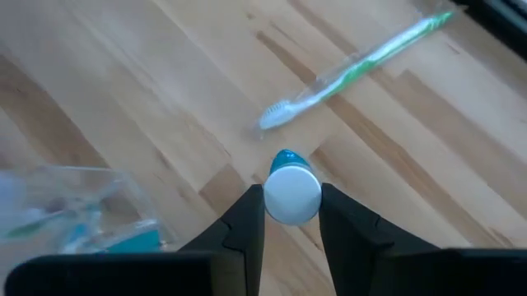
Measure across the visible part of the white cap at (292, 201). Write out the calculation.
True size ~ 2.2 cm
Opposite edges: (292, 165), (292, 224)
Apparent size = 224 - 165 = 59 px
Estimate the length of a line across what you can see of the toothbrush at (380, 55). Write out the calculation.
True size ~ 19.0 cm
Opposite edges: (259, 125), (451, 16)
Apparent size = sqrt((451 - 259)**2 + (125 - 16)**2) = 221 px
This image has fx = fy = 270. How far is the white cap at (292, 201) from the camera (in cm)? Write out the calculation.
Distance from the camera = focal length * true size / apparent size = 270 * 2.2 / 59 = 10.1 cm
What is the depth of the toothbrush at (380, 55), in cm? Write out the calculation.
Distance from the camera = focal length * true size / apparent size = 270 * 19.0 / 221 = 23.2 cm
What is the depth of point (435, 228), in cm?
21.3
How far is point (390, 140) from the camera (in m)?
0.223
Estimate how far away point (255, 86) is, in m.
0.239
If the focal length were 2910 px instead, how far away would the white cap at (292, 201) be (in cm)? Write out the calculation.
Distance from the camera = focal length * true size / apparent size = 2910 * 2.2 / 59 = 108.5 cm
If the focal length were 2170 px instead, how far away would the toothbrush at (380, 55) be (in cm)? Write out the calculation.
Distance from the camera = focal length * true size / apparent size = 2170 * 19.0 / 221 = 186.6 cm
